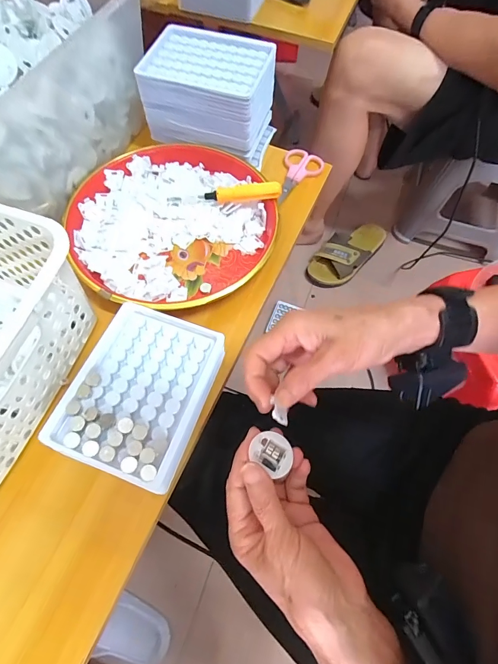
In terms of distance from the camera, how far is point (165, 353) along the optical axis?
0.300m

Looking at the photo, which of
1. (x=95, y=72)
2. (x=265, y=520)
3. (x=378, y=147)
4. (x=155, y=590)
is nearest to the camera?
(x=265, y=520)

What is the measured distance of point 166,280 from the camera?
0.357m

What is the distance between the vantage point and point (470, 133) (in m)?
0.685

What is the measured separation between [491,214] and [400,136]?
59.7 cm

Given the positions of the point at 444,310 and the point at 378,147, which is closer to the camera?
the point at 444,310

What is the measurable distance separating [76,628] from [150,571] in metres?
0.516

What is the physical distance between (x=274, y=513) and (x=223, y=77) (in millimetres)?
417

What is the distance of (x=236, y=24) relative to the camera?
0.588m

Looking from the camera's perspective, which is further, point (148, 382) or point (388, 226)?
point (388, 226)

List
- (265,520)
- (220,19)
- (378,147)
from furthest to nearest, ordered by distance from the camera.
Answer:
(378,147) > (220,19) > (265,520)

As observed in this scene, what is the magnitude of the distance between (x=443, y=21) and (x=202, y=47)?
44.2 centimetres

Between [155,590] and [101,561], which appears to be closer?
[101,561]

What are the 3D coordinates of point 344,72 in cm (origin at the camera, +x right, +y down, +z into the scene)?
(15.8, -43.3, 58.8)

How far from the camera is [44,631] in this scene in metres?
0.244

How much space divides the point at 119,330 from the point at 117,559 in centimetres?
18.2

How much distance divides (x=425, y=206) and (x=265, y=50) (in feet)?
2.401

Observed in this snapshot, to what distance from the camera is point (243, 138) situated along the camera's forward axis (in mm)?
400

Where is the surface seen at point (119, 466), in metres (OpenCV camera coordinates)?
(-0.094, 0.097, 0.255)

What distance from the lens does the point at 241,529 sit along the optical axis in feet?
0.802

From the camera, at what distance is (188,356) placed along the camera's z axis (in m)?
0.299

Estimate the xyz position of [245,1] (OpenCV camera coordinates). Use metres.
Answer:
(-0.005, -0.518, 0.554)

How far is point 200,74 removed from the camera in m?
0.376
